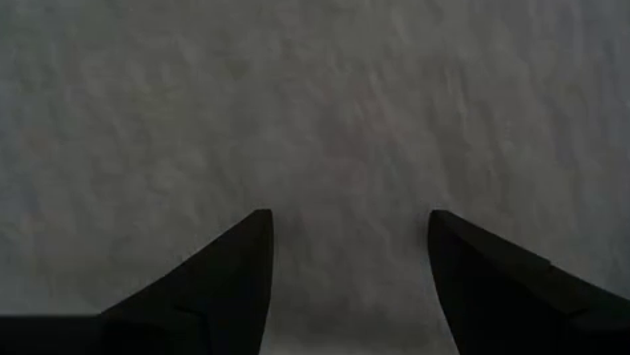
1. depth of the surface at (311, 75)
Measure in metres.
0.12 metres
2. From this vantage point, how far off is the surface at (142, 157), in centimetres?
12 centimetres
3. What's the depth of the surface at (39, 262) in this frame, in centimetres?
12 centimetres
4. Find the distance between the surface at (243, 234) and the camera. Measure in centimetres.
9 centimetres
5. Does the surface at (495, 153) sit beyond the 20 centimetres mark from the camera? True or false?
false
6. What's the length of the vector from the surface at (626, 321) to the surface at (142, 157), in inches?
4 inches
